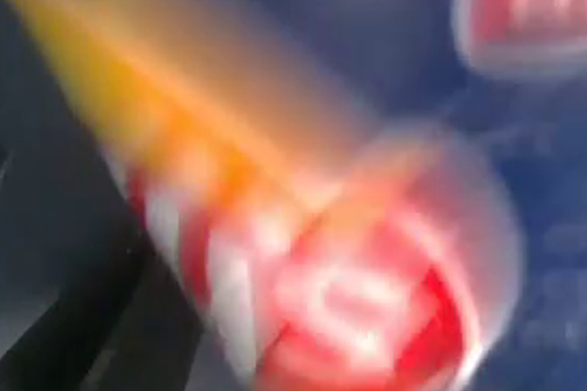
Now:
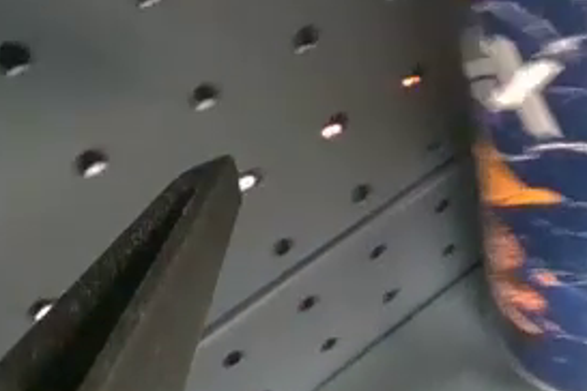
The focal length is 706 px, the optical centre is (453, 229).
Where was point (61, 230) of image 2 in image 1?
out of view
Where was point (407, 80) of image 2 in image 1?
hidden
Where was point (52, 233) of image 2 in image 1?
out of view
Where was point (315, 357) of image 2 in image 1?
out of view
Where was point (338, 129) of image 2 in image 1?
out of view
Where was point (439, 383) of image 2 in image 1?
out of view
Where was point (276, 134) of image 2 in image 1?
out of view
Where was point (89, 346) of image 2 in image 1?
on the gripper
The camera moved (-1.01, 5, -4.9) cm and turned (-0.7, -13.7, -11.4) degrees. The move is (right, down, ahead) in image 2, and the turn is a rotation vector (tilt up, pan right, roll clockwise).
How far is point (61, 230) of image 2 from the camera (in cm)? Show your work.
Same point in image 1: out of view, so can't triangulate
Depth by eye ≈ 13.8 cm
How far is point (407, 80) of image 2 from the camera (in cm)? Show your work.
Same point in image 1: hidden, so can't triangulate
Depth by eye ≈ 18.2 cm
